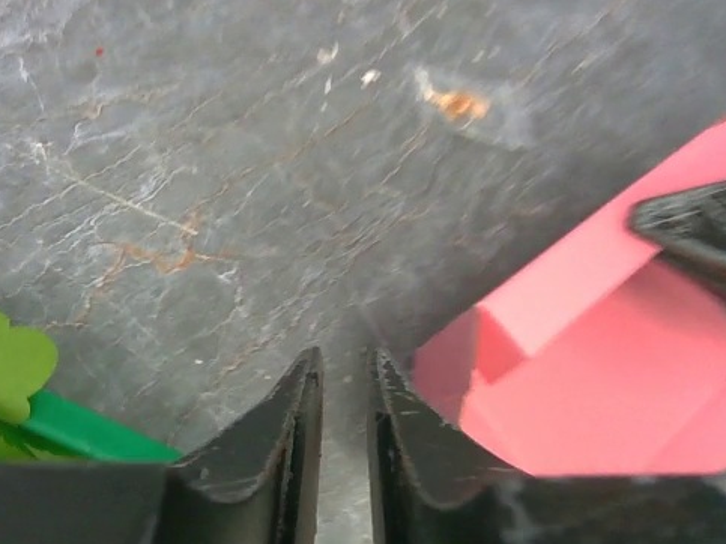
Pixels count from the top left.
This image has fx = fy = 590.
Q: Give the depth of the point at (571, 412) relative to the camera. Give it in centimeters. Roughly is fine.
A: About 27 cm from the camera.
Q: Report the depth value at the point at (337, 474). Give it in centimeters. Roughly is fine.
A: Maybe 24 cm.
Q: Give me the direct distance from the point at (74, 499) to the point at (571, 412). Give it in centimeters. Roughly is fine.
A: Roughly 27 cm in a straight line.
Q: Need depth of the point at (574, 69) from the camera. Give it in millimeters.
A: The depth is 335 mm.
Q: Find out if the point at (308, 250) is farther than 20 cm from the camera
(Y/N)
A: Y
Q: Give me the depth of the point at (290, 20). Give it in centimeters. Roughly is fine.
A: It's 31 cm away.
